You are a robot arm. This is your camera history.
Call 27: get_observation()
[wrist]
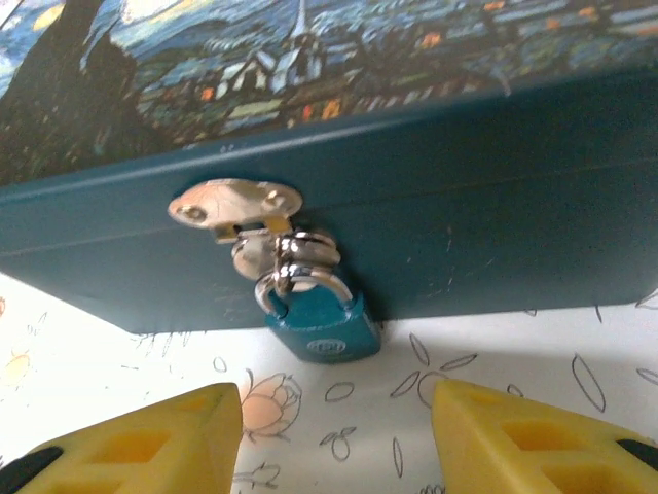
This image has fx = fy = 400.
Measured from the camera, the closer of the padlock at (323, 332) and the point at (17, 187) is the point at (17, 187).
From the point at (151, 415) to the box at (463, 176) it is 6.9 centimetres.
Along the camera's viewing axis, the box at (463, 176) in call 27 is 6.3 centimetres out.
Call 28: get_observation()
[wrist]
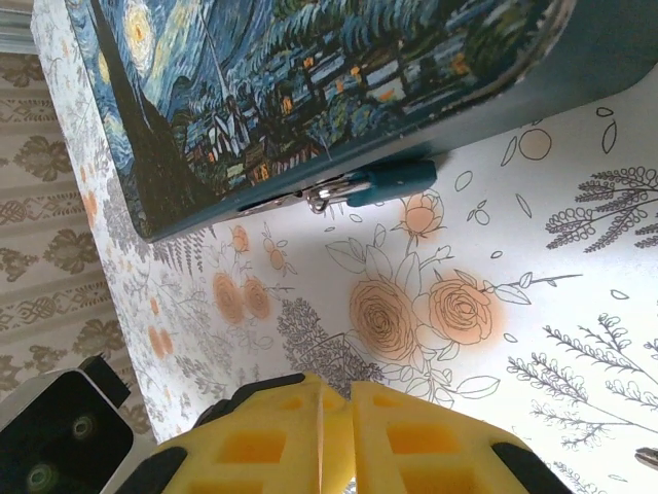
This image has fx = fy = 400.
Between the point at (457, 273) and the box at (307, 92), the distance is 9.7 centimetres.
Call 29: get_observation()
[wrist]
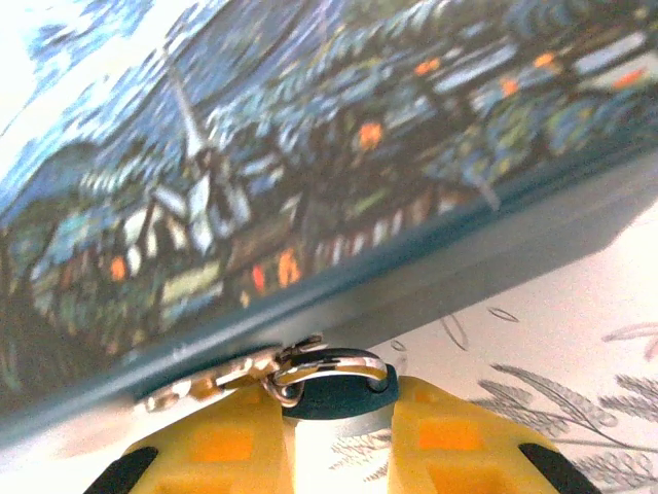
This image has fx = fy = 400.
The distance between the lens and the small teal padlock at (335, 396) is 8.2 centimetres.
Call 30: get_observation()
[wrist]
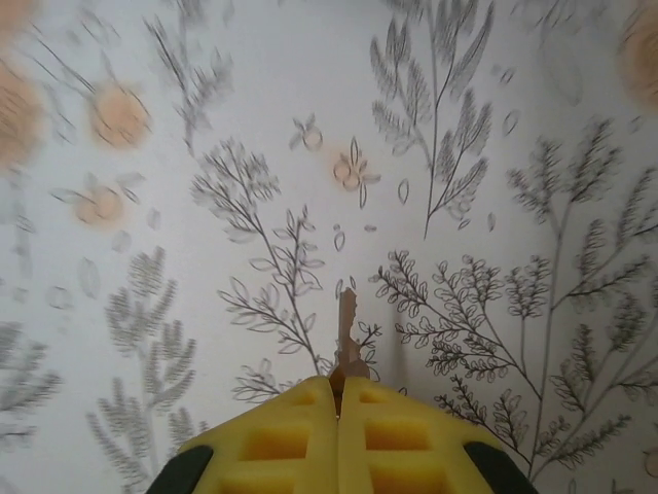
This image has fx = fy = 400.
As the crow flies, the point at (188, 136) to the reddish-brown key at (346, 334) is 7.5 centimetres.
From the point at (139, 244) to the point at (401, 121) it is 8.6 centimetres.
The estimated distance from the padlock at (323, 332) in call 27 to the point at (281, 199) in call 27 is 4.0 centimetres.
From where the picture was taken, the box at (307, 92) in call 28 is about 7.6 centimetres away.
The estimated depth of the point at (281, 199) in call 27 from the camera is 6.7 centimetres.
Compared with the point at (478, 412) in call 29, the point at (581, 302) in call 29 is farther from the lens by 3.1 centimetres.
